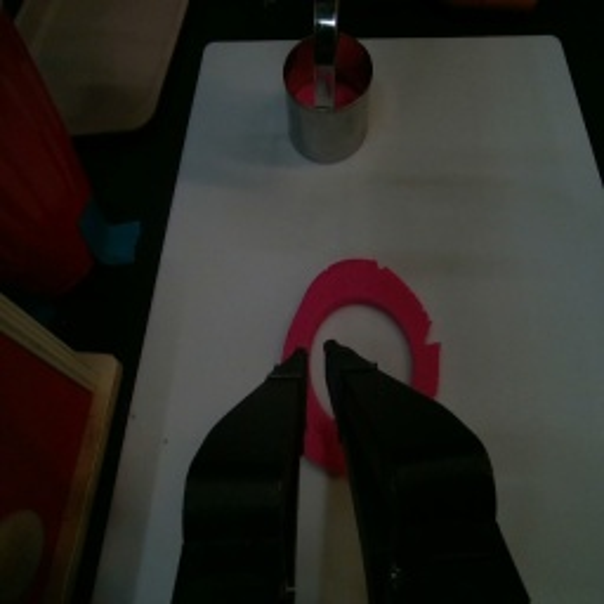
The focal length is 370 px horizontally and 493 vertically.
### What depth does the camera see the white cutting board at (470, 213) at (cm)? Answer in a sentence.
That's 22.6 cm.

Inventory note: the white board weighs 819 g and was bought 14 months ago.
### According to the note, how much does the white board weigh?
It weighs 819 g.

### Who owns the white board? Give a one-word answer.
Unknown

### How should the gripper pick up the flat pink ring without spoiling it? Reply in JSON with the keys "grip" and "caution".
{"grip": "Pinch one side of the ring gently, with one finger inside the hole and one outside, and lift slowly.", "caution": "It looks soft and thin, so squeezing or pulling hard could tear or stretch it."}

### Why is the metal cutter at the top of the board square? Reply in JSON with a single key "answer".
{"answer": "It isn't square; the metal cutter is round, like a cylinder."}

